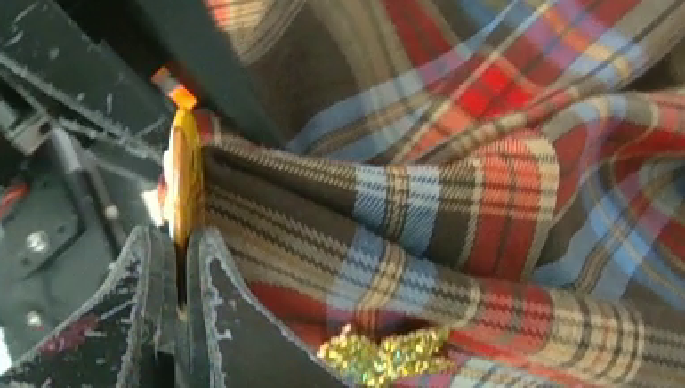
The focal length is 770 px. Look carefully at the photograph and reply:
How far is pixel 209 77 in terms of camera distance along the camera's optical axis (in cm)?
19.3

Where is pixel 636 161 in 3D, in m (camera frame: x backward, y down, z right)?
(-0.243, -0.010, 0.084)

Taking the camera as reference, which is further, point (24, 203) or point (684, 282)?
point (24, 203)

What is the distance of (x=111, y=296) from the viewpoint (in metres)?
0.102

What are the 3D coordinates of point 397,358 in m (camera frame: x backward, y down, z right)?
(-0.189, 0.038, 0.012)

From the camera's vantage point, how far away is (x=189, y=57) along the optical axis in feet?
0.623

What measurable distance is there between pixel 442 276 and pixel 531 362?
0.029 m

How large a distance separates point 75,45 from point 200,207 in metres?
0.053

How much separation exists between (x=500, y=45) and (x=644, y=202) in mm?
65

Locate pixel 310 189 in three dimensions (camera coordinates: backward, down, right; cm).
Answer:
(-17.9, -0.1, -0.8)

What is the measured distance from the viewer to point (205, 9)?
0.623ft

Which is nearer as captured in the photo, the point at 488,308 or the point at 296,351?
the point at 296,351

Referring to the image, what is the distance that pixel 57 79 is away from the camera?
17.2 cm

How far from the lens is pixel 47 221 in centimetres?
52.8

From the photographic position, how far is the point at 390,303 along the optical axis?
0.184 metres

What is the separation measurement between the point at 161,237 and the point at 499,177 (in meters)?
0.100

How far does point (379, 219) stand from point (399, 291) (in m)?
0.017

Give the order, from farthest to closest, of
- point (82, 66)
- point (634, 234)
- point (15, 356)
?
point (15, 356) > point (634, 234) > point (82, 66)

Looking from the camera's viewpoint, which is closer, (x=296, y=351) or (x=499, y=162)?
(x=296, y=351)

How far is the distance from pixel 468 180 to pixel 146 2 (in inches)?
3.56

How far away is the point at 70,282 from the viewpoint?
512 millimetres

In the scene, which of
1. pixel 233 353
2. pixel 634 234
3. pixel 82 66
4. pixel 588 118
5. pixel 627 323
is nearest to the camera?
pixel 233 353

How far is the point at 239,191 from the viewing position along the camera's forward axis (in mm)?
172
